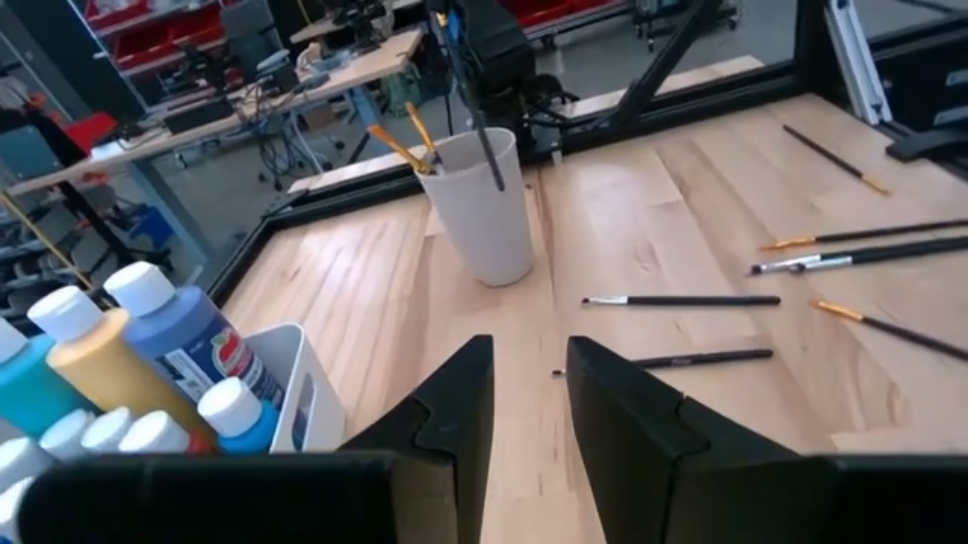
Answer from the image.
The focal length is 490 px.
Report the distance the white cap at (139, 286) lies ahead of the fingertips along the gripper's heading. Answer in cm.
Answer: approx. 15.5 cm
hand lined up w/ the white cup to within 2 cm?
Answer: no
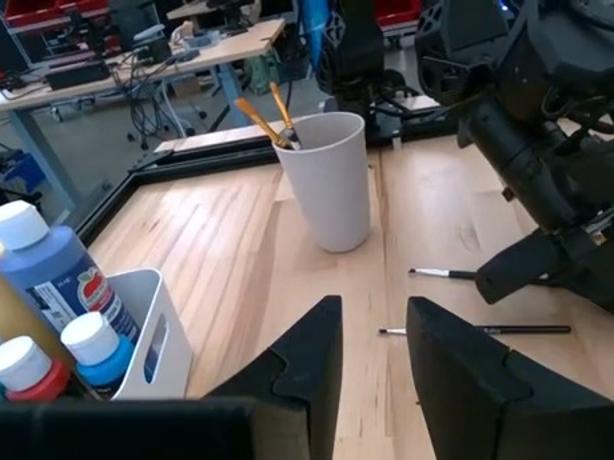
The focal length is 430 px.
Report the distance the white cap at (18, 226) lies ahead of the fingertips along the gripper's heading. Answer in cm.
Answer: approx. 15.6 cm
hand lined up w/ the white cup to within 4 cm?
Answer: yes
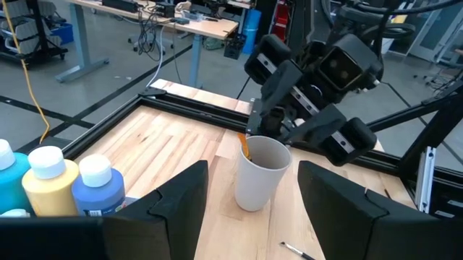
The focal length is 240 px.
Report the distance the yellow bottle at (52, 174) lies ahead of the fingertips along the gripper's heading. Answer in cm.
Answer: approx. 10.8 cm
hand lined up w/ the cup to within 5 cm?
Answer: no
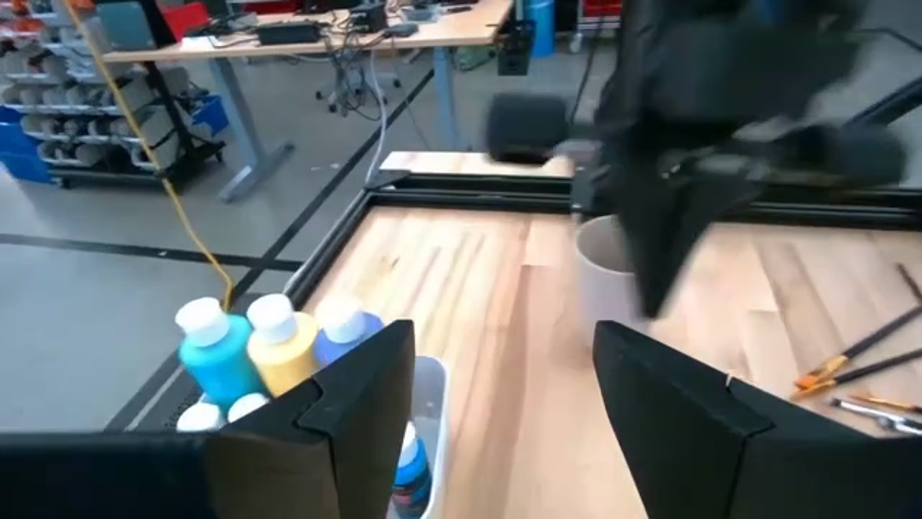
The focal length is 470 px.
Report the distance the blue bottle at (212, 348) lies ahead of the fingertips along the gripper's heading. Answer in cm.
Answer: approx. 18.0 cm
